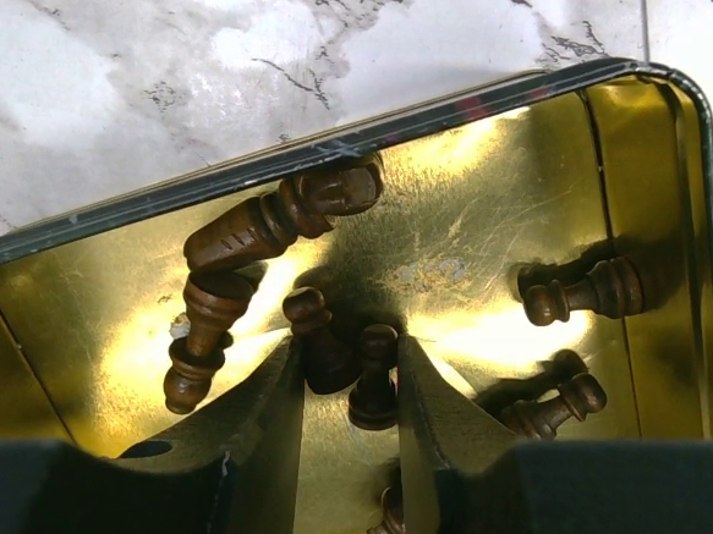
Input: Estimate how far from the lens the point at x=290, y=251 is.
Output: 14.6 cm
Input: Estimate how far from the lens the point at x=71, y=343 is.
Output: 15.7 cm
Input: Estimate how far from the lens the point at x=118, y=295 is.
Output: 15.2 cm
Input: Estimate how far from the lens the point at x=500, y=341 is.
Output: 15.0 cm
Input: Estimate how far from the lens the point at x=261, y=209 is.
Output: 12.7 cm
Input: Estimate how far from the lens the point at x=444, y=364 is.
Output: 15.0 cm
